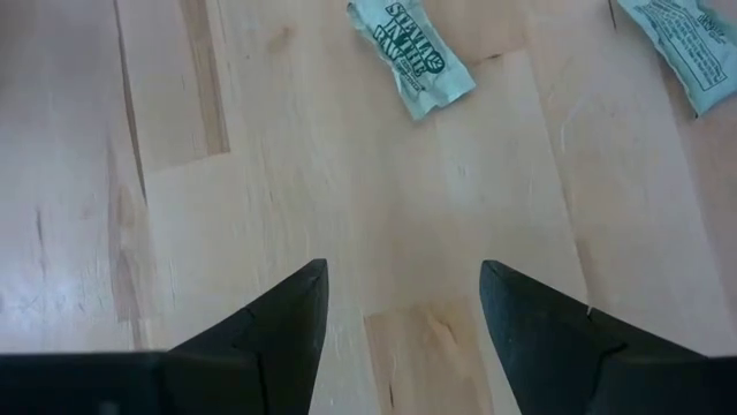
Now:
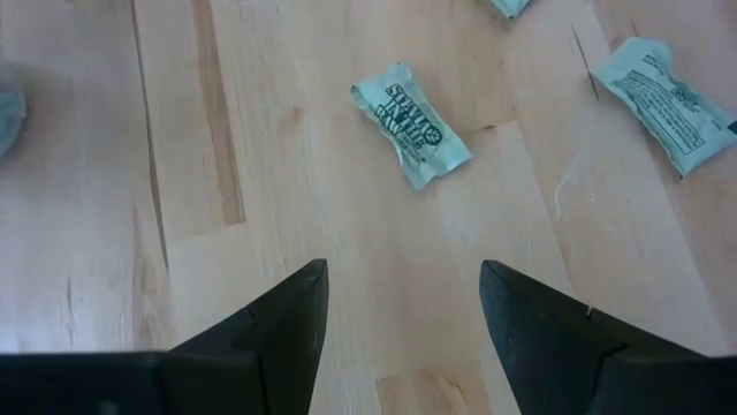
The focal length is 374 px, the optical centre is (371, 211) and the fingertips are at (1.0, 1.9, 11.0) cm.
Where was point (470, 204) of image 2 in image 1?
[471, 139]
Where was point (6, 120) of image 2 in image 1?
out of view
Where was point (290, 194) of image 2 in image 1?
[278, 122]
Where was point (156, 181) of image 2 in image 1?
[131, 106]
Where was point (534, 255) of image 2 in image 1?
[535, 196]
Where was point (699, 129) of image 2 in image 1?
[722, 63]
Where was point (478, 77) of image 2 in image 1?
out of view
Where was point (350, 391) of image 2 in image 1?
[338, 327]
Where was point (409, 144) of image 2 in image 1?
[408, 71]
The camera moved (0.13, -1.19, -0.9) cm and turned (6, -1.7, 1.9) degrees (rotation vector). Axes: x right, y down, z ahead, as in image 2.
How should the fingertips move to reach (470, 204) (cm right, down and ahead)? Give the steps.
Same point in image 1: (471, 139)
Lens distortion: small
Without the rotation = (471, 139) rotated by (-6, 1.7, -1.9) degrees = (480, 175)
Shift in y = 175 - 204 = -29 px
Pixels from centre = 175 - 211 = -36 px
Depth = (focal length * move down - pixels from centre * move ahead) / shift = (374 * (-1.19) - (-36) * (-0.9)) / (-29) = (-445.06 - 32.4) / (-29) = -477.46 / (-29) = 16.5 cm
Right of the camera = (x - centre x) * depth / focal length = (470 - 371) * 16.5 / 374 = 4.4 cm
Down from the camera = (y - centre y) * depth / focal length = (204 - 211) * 16.5 / 374 = -0.3 cm
Offset = (right, down, depth) - fingertips = (4.4, -0.3, 16.5) - (1.0, 1.9, 11.0) = (3.4, -2.2, 5.5) cm
Between the fingers? no
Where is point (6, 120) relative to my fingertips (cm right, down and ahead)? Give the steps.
Same point in image 1: out of view, so can't triangulate
Depth: about 19.5 cm
Right of the camera: about -19.3 cm
Down from the camera: about -4.8 cm
Offset = (right, down, depth) - fingertips = (-19.3, -4.8, 19.5) - (1.0, 1.9, 11.0) = (-20.3, -6.7, 8.5) cm
Between the fingers? no
